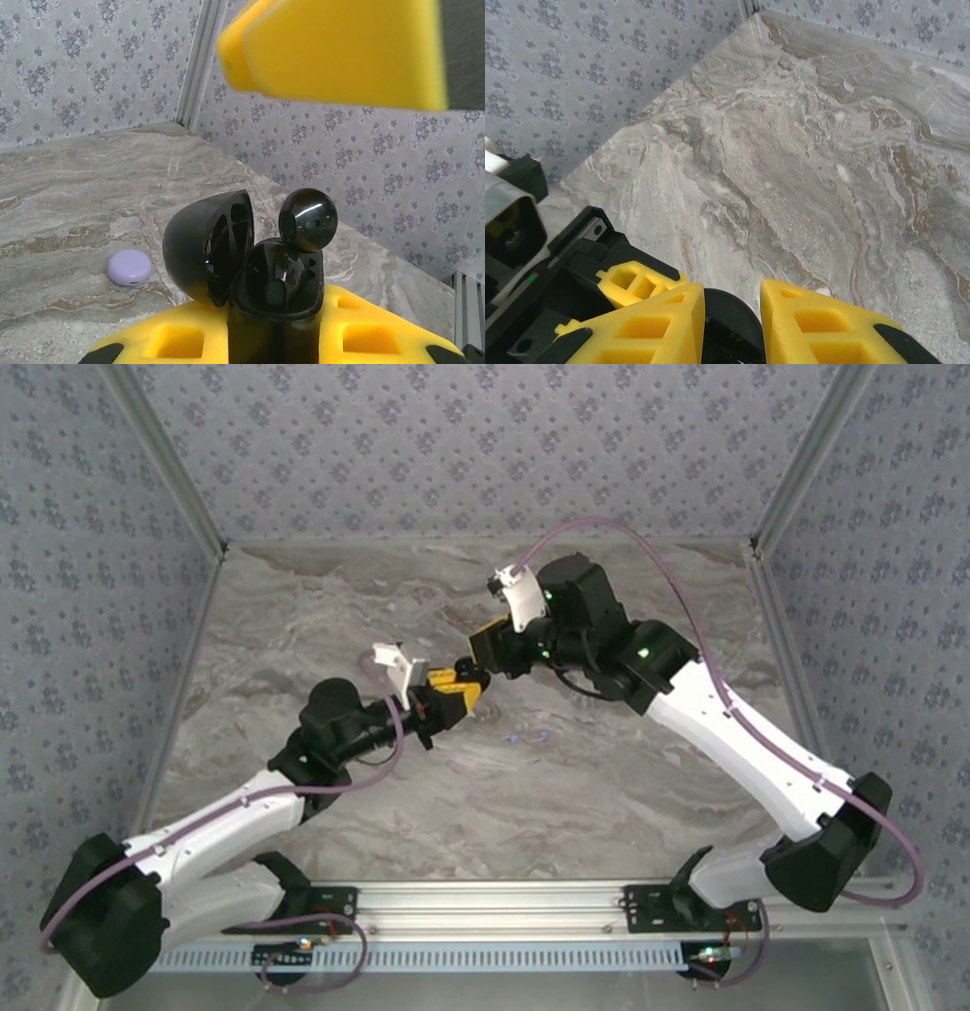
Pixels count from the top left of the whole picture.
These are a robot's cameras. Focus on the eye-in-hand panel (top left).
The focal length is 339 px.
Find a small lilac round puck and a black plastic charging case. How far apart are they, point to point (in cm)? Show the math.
Small lilac round puck: at (130, 266), depth: about 39.2 cm
Black plastic charging case: at (276, 307), depth: about 6.7 cm
Gap across the image: about 17.8 cm
Depth gap = 39.2 - 6.7 = 32.5 cm
Total distance = sqrt(gap across the image^2 + depth gap^2) = sqrt(17.8^2 + 32.5^2) = 37.1 cm
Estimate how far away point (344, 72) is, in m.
0.068
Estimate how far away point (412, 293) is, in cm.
56.6
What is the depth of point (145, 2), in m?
0.645
